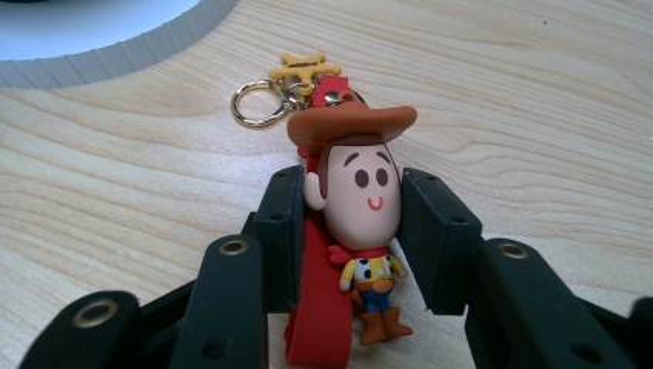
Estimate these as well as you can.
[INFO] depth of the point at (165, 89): 14.4 cm.
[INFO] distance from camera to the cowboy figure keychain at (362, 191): 8.4 cm.
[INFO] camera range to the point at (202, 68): 15.0 cm.
